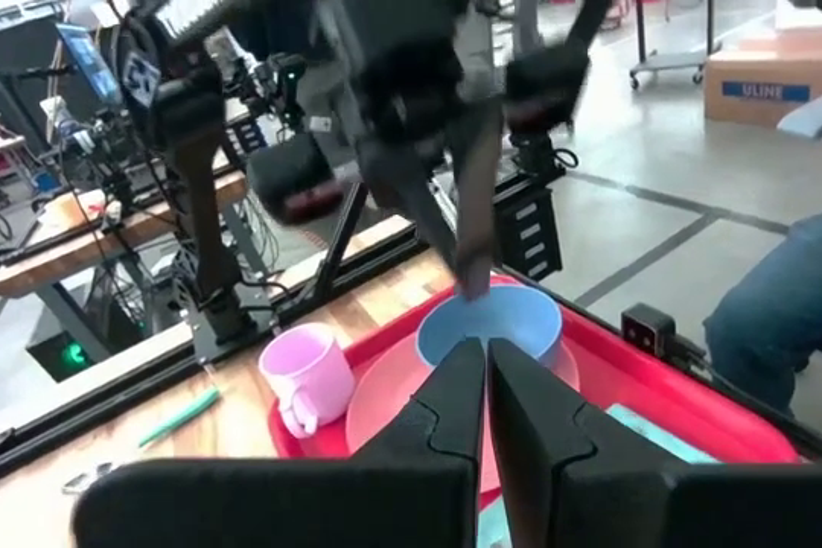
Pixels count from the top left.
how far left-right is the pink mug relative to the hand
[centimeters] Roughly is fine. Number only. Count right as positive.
-15
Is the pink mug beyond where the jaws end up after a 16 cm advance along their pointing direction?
Yes
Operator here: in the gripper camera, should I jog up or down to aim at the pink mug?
down
